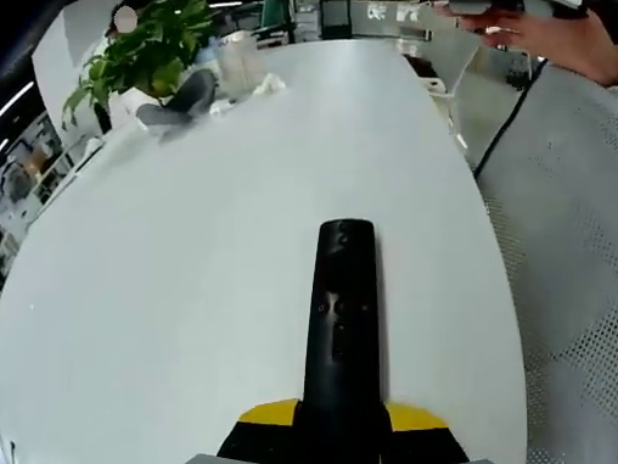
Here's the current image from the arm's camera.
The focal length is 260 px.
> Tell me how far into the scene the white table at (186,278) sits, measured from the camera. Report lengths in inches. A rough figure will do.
7 in
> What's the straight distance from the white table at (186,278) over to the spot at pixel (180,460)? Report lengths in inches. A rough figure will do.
5 in
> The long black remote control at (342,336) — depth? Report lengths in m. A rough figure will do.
0.11 m
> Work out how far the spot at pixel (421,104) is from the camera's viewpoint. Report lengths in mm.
346 mm
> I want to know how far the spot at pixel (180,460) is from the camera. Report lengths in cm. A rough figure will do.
10 cm
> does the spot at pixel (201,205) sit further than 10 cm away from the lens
yes
